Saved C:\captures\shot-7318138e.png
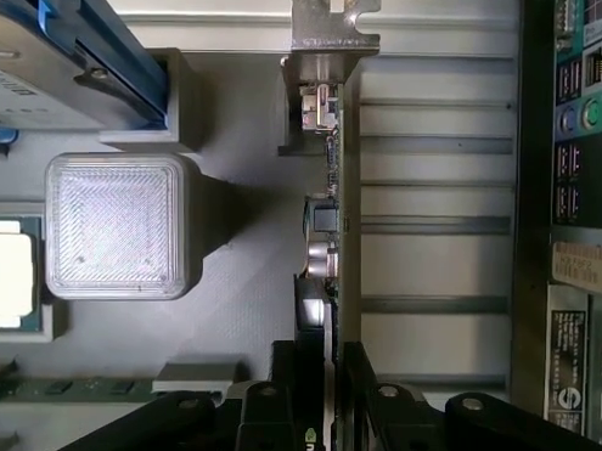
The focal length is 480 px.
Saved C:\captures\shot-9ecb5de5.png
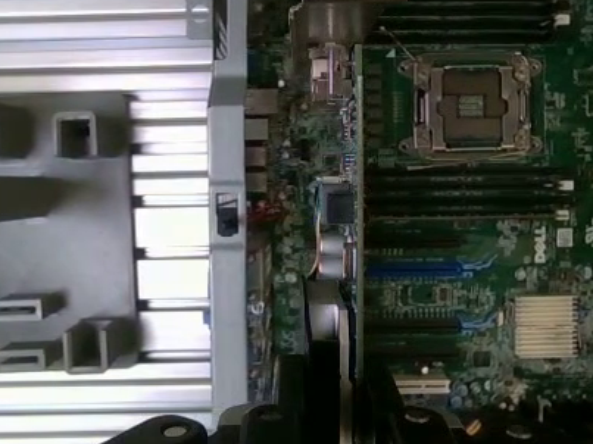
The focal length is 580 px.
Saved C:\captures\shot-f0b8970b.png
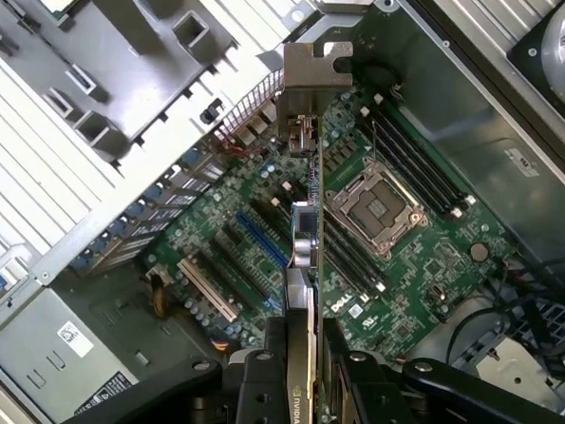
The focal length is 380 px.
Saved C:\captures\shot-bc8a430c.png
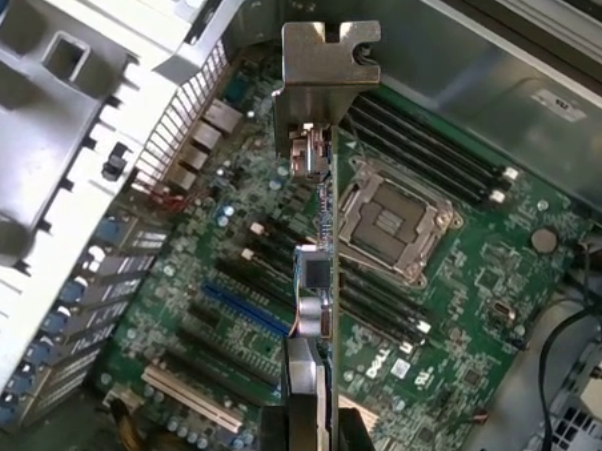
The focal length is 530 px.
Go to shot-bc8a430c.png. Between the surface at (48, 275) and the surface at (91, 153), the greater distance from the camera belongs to the surface at (91, 153).
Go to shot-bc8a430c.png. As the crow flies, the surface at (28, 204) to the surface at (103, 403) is seventeen centimetres.
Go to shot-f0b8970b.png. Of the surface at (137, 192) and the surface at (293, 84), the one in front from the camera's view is the surface at (293, 84).
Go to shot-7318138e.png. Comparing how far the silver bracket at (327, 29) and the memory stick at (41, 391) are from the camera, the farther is the memory stick.
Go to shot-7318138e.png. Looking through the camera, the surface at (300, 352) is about sixteen centimetres away.
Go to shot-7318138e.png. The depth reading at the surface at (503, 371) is twenty-four centimetres.
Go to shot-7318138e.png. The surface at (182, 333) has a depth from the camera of twenty-three centimetres.
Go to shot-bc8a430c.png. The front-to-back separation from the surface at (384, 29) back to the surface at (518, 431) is nine centimetres.
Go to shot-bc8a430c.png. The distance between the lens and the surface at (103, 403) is forty centimetres.
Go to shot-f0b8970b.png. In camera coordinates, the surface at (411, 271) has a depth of forty-two centimetres.
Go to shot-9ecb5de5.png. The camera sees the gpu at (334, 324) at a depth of sixteen centimetres.
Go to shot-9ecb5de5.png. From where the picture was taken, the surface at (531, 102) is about forty-one centimetres away.
